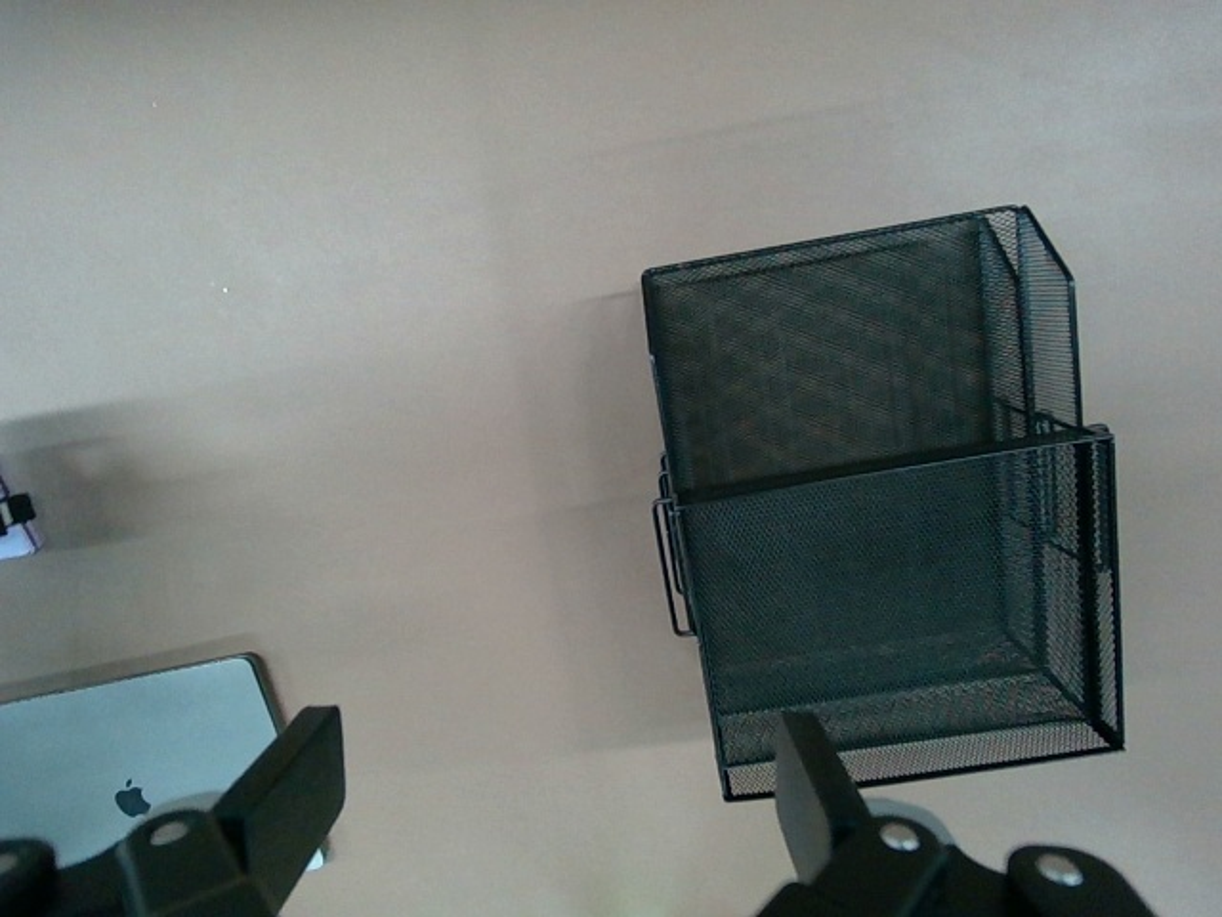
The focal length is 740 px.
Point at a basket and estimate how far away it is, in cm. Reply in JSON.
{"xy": [879, 518], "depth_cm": 57.5}
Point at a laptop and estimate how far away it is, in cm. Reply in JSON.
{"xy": [136, 755], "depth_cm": 63.8}
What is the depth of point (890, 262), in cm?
53.5
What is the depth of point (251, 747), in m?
0.63
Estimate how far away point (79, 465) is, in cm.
59.4
